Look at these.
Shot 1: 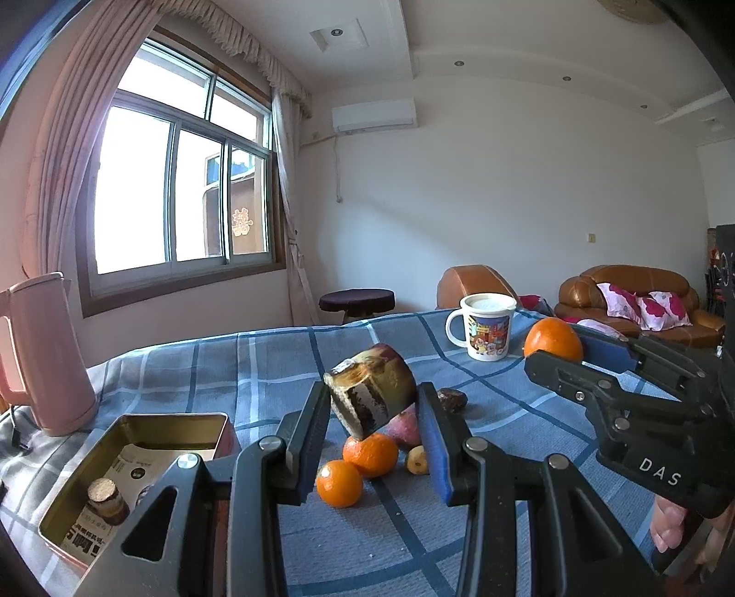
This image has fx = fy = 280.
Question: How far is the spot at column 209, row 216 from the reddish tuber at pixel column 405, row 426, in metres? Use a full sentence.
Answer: A string stretched from the spot at column 209, row 216 to the reddish tuber at pixel column 405, row 426 would measure 1.92 m.

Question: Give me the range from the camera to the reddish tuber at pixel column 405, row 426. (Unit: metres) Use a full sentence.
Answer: Seen from the camera, the reddish tuber at pixel column 405, row 426 lies at a depth of 0.23 m.

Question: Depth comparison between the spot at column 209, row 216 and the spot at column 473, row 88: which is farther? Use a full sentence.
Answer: Between the spot at column 209, row 216 and the spot at column 473, row 88, the greater distance from the camera belongs to the spot at column 473, row 88.

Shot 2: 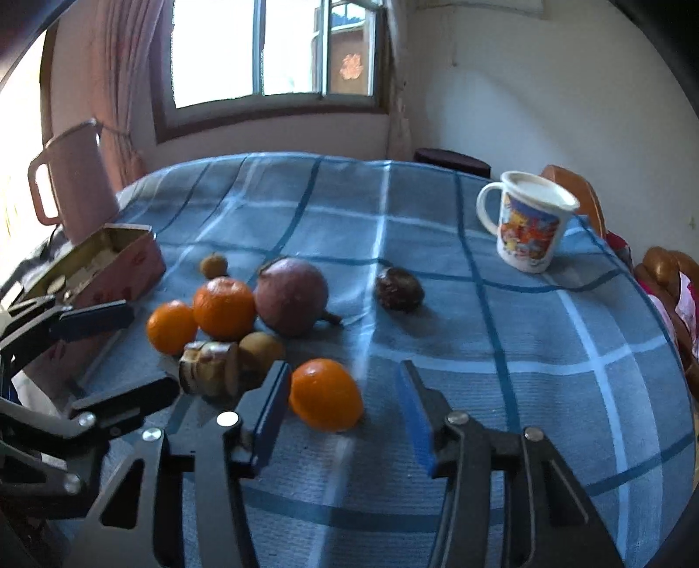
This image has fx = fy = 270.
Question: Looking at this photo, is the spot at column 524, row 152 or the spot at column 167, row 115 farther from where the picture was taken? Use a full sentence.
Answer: Looking at the spot at column 524, row 152 and the spot at column 167, row 115, the one further back is the spot at column 524, row 152.

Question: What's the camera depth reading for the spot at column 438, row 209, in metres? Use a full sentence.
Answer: The distance between the lens and the spot at column 438, row 209 is 0.32 m.

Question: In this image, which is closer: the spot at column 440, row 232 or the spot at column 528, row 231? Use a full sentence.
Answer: Of the spot at column 440, row 232 and the spot at column 528, row 231, the camera is closer to the spot at column 528, row 231.

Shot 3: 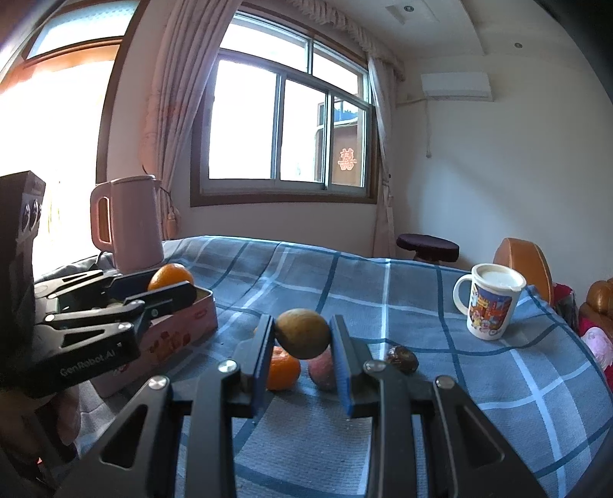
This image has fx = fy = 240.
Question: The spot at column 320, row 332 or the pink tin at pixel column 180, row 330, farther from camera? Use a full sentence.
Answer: Of the spot at column 320, row 332 and the pink tin at pixel column 180, row 330, the camera is farther from the pink tin at pixel column 180, row 330.

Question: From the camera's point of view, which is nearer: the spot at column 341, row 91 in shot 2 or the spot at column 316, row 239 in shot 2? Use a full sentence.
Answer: Between the spot at column 316, row 239 in shot 2 and the spot at column 341, row 91 in shot 2, the nearer to the camera turns out to be the spot at column 316, row 239 in shot 2.

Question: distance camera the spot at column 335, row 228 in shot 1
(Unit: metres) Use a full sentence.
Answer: From the look of it, the spot at column 335, row 228 in shot 1 is 2.61 m from the camera.

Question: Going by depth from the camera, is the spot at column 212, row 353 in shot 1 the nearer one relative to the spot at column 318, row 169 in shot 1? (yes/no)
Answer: yes

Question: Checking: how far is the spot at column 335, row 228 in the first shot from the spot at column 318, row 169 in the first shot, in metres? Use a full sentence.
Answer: distance from the spot at column 335, row 228 in the first shot to the spot at column 318, row 169 in the first shot is roughly 0.64 m

